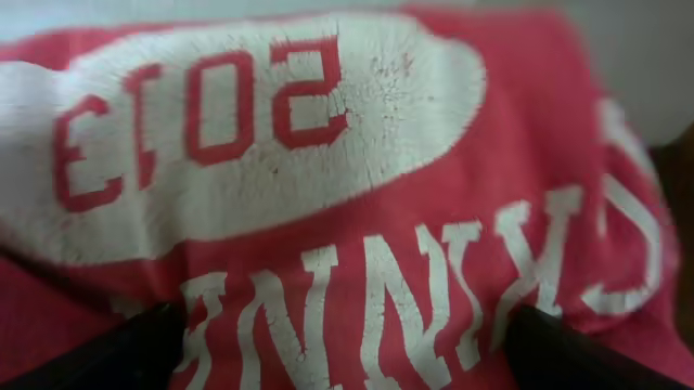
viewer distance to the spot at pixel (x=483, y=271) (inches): 4
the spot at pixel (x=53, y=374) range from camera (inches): 2
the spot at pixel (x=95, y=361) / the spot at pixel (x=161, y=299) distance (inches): 1
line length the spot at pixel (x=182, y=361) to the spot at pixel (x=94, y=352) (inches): 1
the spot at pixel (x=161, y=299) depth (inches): 4
